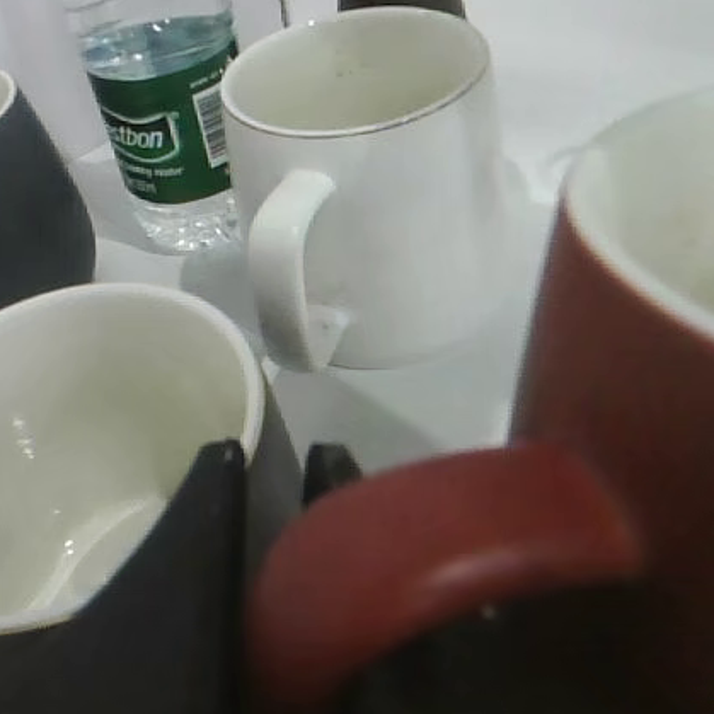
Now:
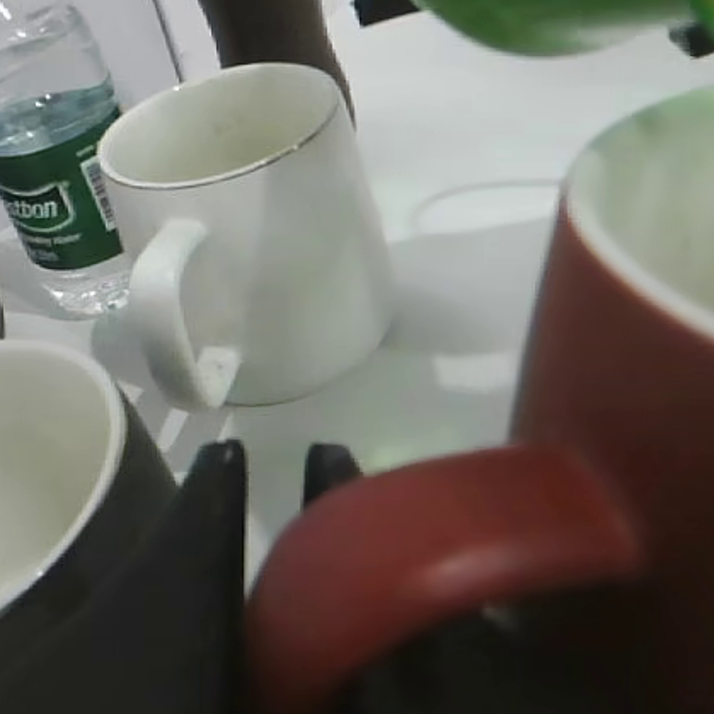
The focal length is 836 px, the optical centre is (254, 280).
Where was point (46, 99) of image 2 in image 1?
[165, 23]
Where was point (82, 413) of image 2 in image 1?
[206, 371]
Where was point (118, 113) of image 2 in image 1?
[236, 45]
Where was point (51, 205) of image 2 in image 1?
[158, 135]
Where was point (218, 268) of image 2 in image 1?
[340, 225]
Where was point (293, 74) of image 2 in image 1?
[439, 24]
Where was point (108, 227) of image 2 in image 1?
[211, 163]
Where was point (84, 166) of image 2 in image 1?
[196, 98]
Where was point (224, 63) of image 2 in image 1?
[346, 0]
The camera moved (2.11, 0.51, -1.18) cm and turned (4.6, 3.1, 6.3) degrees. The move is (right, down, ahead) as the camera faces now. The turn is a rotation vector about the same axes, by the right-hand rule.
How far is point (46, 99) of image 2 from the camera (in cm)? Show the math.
Same point in image 1: (165, 23)
Lens distortion: small
Without the rotation = (165, 23) rotated by (-4.6, -3.1, -6.3) degrees = (98, 107)
Disparity in x = 98 - 46 = 52 px
Pixels from centre = 98 - 254 = -156 px
Depth = (focal length × move right - pixels from centre × move ahead) / disparity = (836 × 2.11 - (-156) × (-1.18)) / 52 = (1763.96 - 184.08) / 52 = 1579.88 / 52 = 30.4 cm
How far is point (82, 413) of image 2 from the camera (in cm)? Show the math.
Same point in image 1: (206, 371)
Lens distortion: small
Without the rotation = (206, 371) rotated by (-4.6, -3.1, -6.3) degrees = (174, 447)
Disparity in x = 174 - 82 = 92 px
Pixels from centre = 174 - 254 = -80 px
Depth = (focal length × move right - pixels from centre × move ahead) / disparity = (836 × 2.11 - (-80) × (-1.18)) / 92 = (1763.96 - 94.4) / 92 = 1669.56 / 92 = 18.1 cm
